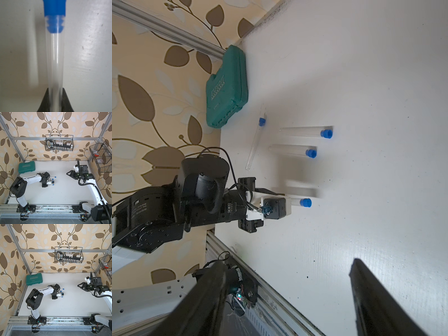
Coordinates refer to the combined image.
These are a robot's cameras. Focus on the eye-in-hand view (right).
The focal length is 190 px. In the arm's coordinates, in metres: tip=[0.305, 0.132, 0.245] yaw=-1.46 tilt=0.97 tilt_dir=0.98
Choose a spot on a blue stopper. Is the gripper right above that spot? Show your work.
Blue stopper: pixel (311, 153)
Where the gripper would land: (415, 218)
Error right in the image ≈ -0.170 m
Error up in the image ≈ 0.099 m
Image right, in the arm's axes = (cos(yaw), sin(yaw)) = (cos(-1.46), sin(-1.46)) = (0.111, -0.994)
Image up, in the arm's axes = (-sin(yaw), cos(yaw)) = (0.994, 0.111)
Move = error right × image right + error up × image up = -0.170 × (0.111, -0.994) + 0.099 × (0.994, 0.111) = (0.080, 0.180) m
New position = tip + move = (0.305, 0.132) + (0.080, 0.180) = (0.385, 0.312) m
Length of the move = √(0.080² + 0.180²) = 0.197 m
Lined up (within 0.02 m)? 0.197 ≥ 0.02, so no
